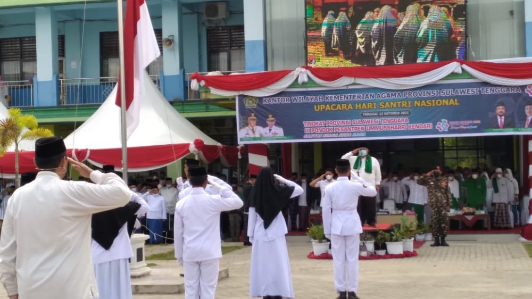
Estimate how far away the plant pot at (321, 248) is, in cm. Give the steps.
Edges: (312, 248), (329, 248)
Real size ~ 34.0 cm
Size in the image = 329 - 312 = 17 px
Focal length ~ 740 px
Distance = focal length * real size / size in the image = 740 * 34.0 / 17 = 1480.0 cm
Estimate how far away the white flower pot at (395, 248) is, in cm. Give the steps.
Edges: (386, 247), (403, 247)
Real size ~ 34.2 cm
Size in the image = 403 - 386 = 17 px
Distance = focal length * real size / size in the image = 740 * 34.2 / 17 = 1488.7 cm
